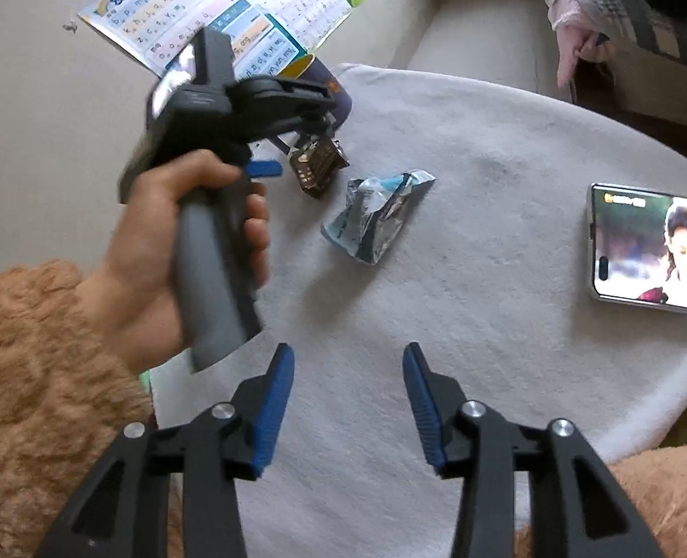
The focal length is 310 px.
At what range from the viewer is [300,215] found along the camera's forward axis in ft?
1.00

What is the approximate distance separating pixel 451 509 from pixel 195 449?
14.2cm

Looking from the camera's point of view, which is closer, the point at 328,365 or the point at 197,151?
the point at 197,151

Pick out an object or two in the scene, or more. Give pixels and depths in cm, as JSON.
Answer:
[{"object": "crinkly wrapper", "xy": [376, 214], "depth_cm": 20.5}]

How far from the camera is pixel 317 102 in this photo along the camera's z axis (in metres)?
0.18

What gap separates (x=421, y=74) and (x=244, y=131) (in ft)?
0.85

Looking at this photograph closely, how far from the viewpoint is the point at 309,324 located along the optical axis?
0.24m

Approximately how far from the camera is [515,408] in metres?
0.13

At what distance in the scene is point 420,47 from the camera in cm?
116.2

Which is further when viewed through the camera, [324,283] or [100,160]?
[100,160]

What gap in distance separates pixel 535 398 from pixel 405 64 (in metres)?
1.44

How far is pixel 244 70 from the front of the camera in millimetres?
654

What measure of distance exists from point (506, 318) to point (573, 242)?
62mm

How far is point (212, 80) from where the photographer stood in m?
0.13

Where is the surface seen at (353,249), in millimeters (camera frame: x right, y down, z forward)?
(7, -21, 223)

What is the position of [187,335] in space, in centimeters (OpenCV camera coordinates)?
(-6.9, 2.5, 12.4)

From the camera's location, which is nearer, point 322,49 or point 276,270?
point 276,270

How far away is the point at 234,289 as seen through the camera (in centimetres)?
14.2
